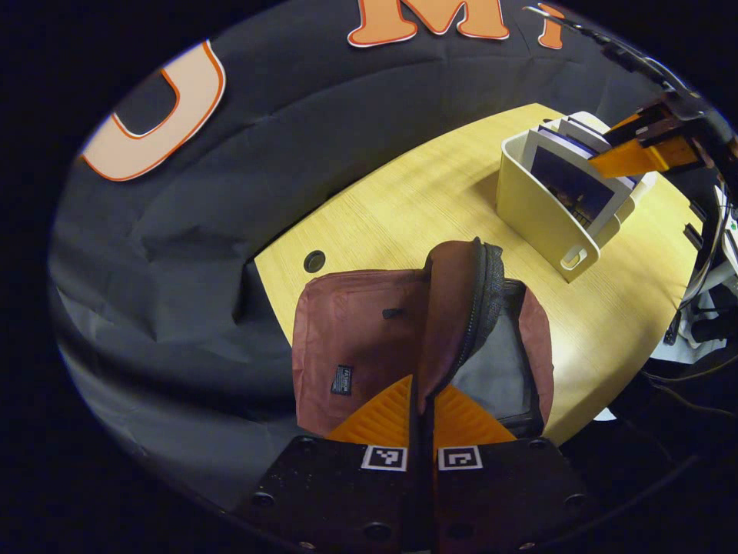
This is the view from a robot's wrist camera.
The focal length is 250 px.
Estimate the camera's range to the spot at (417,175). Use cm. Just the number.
25.8
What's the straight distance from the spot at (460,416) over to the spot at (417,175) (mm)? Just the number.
267
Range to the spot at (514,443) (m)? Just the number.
0.052
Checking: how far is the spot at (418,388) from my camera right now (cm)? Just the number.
11.1
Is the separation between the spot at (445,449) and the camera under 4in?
Yes
